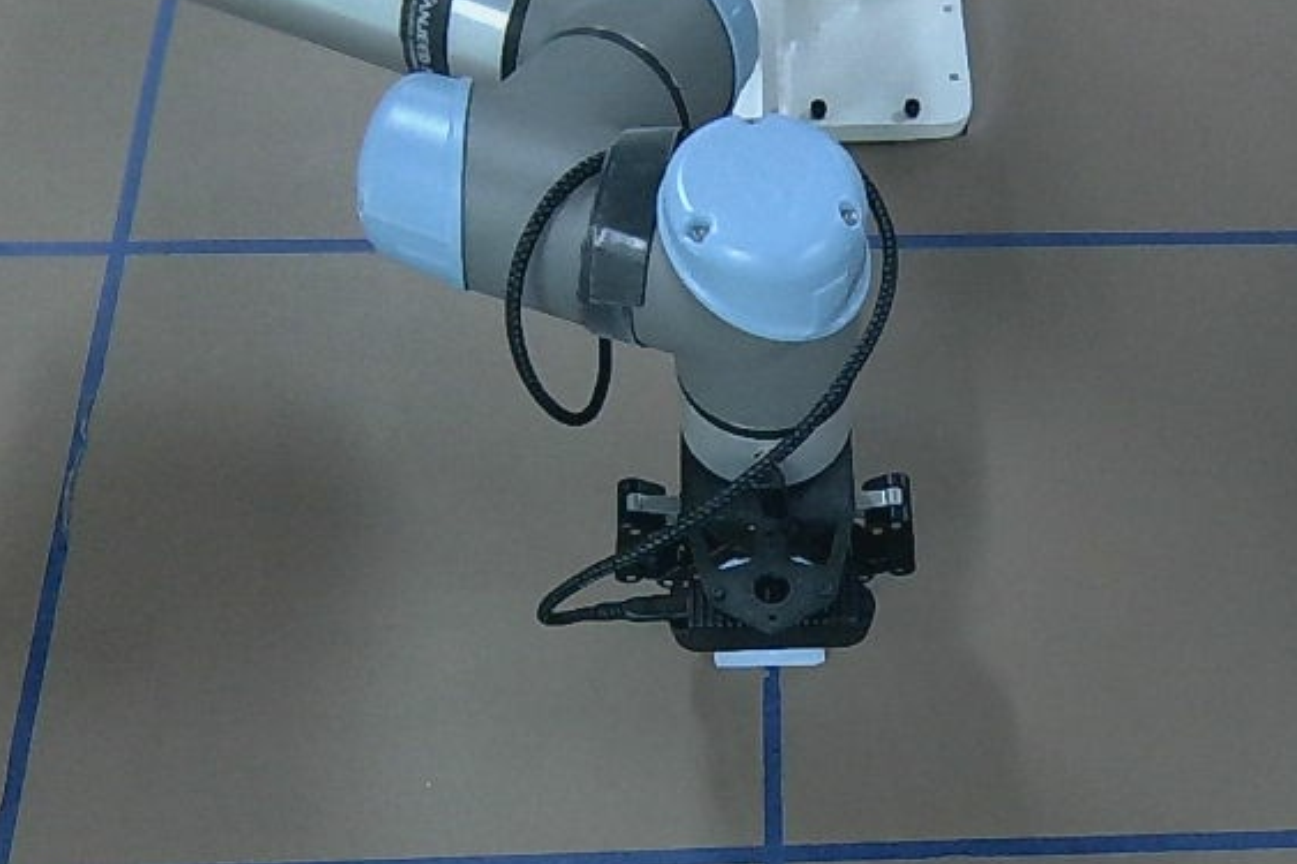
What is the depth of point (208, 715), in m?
0.849
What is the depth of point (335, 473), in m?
0.913
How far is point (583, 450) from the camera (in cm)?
92.6
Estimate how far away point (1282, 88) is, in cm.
106.6
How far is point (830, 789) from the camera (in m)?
0.846
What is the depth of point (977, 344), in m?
0.973
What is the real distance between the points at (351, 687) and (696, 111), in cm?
37.0
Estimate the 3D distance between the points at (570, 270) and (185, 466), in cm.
43.1
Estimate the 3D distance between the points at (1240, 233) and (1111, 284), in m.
0.092
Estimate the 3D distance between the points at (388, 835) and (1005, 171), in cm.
56.3
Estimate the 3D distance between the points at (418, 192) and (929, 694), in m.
0.398
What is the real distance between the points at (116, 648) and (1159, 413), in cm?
60.7
